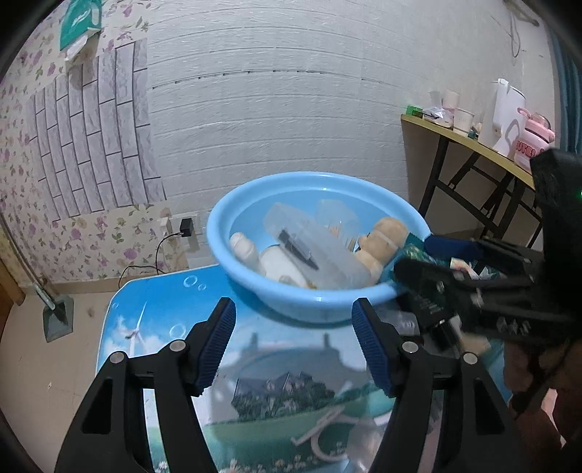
distance between the white bottle @ (244,247) and the tan plush toy @ (382,240): 14 cm
distance between the blue printed tabletop @ (164,328) and the blue basin @ (320,297): 20 cm
distance between the surface at (211,104) and the teal snack packet @ (415,251): 66 cm
distance between the side table @ (473,146) and the surface at (185,211): 97 cm
